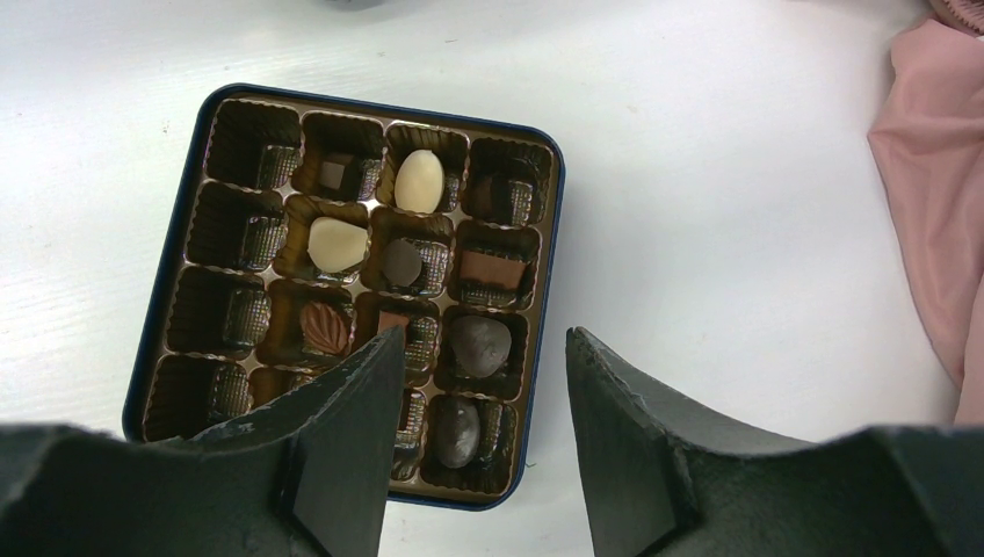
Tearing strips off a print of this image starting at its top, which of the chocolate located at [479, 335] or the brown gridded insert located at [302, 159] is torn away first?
the brown gridded insert

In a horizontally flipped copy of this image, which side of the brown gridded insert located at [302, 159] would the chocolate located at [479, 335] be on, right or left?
left

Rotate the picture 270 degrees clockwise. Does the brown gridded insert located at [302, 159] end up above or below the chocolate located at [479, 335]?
below

